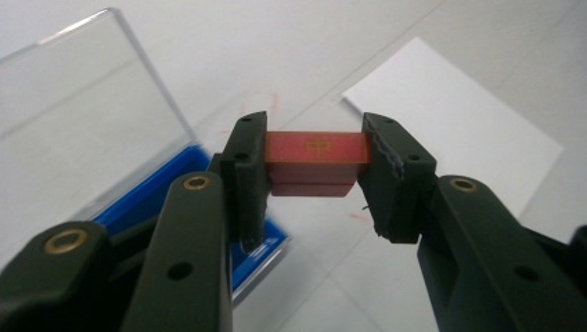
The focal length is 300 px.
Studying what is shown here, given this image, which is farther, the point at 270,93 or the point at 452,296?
the point at 270,93

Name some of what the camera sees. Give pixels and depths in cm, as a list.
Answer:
- open blue case (148, 197): 17.3 cm

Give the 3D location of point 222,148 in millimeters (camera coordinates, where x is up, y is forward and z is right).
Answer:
(12, 206, -49)

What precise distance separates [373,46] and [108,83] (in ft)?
0.69

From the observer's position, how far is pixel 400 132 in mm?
97

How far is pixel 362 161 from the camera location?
4.01 inches

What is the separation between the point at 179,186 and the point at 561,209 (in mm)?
262

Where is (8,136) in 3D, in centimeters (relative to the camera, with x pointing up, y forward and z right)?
(2.0, 19.4, -18.5)

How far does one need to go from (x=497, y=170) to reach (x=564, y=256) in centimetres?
18.1

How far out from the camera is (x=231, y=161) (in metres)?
0.08

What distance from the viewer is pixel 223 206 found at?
0.07 metres

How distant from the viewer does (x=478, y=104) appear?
244mm

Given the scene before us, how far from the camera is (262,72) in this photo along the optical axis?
0.24m

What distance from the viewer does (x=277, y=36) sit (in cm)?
25.2

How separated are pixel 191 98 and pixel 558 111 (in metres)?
0.30

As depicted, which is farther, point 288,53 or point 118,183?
point 288,53

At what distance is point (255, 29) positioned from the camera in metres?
0.25

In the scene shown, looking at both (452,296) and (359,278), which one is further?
(359,278)
